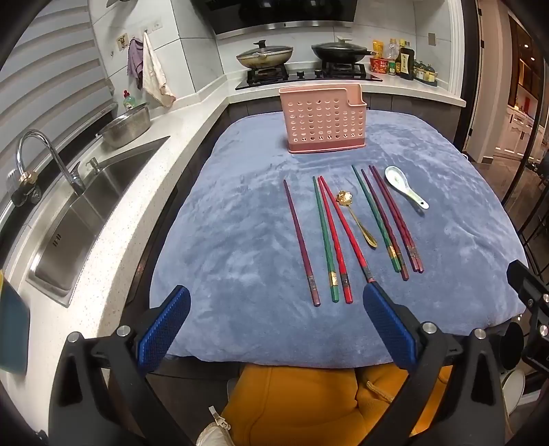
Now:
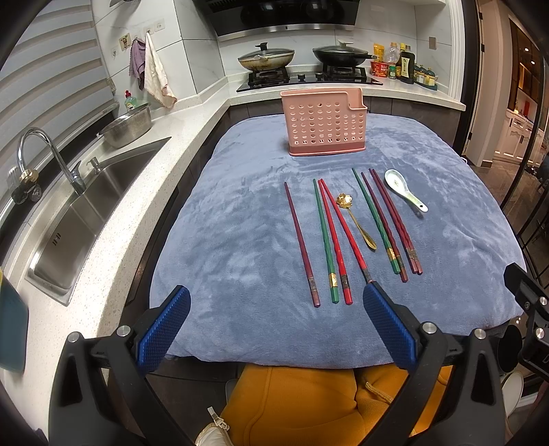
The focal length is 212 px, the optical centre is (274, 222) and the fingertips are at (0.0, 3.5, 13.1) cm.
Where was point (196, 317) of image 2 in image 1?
[195, 317]
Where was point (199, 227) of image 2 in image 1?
[198, 226]
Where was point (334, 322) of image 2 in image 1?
[335, 321]
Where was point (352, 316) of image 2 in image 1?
[353, 315]
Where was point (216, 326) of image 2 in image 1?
[215, 326]
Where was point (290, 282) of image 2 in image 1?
[289, 281]
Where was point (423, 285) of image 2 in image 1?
[424, 283]
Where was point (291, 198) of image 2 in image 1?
[291, 195]
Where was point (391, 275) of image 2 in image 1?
[392, 273]
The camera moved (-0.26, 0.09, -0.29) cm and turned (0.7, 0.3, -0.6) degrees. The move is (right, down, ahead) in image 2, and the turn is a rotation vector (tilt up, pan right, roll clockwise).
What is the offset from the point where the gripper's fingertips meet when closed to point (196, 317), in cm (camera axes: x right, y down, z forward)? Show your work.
In image 1: (195, 317)
Lens distortion: too large to triangulate
Estimated depth ≈ 24.8 cm
Right of the camera ≈ -10.5 cm
Down from the camera ≈ 12.7 cm
Offset = (right, down, depth) − fingertips = (-10.5, 12.7, 24.8) − (0.0, 3.5, 13.1) = (-10.5, 9.2, 11.7) cm
Would the fingertips close on that exact spot? no
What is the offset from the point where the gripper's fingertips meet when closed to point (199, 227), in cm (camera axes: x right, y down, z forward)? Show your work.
In image 1: (198, 226)
Lens distortion: small
Without the rotation = (198, 226) rotated by (-0.7, -0.3, 0.6) degrees = (197, 228)
Disparity in x = 197 − 199 = -2 px, too small to triangulate
Estimated depth ≈ 35.2 cm
Right of the camera ≈ -13.1 cm
Down from the camera ≈ 0.9 cm
Offset = (right, down, depth) − fingertips = (-13.1, 0.9, 35.2) − (0.0, 3.5, 13.1) = (-13.1, -2.6, 22.1) cm
Would the fingertips close on that exact spot? no
